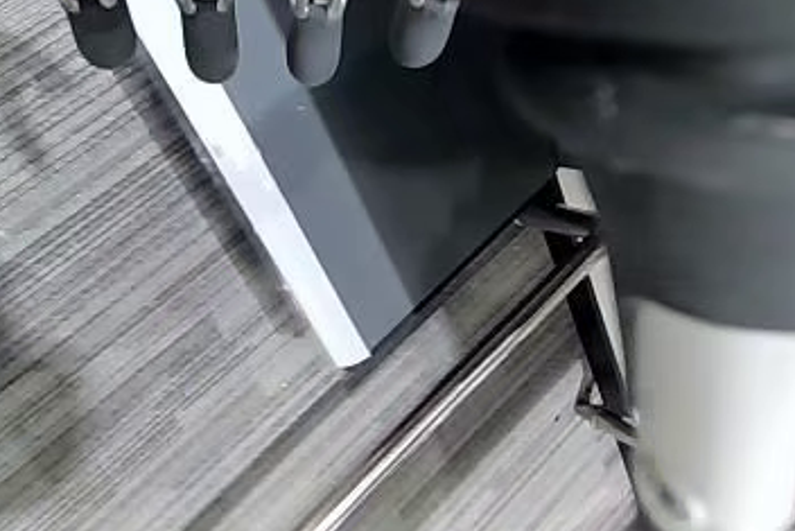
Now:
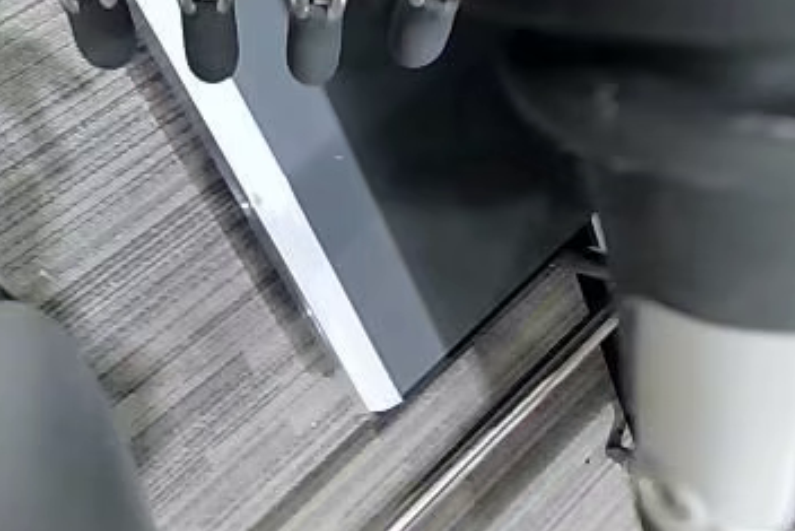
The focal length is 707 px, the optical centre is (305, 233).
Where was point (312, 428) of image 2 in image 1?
[283, 388]
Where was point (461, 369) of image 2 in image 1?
[431, 329]
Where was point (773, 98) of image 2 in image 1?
on the gripper
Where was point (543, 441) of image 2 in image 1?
[513, 399]
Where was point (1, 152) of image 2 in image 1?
out of view
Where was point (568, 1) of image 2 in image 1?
on the gripper
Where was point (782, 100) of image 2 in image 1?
on the gripper
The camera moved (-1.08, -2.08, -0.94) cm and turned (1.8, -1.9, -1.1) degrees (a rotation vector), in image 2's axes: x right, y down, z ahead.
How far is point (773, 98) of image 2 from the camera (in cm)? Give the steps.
Same point in image 1: it moves with the camera, so can't triangulate
Depth by eye ≈ 5.0 cm
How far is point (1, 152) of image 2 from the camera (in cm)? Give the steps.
Same point in image 1: out of view, so can't triangulate
Depth by eye ≈ 61.2 cm
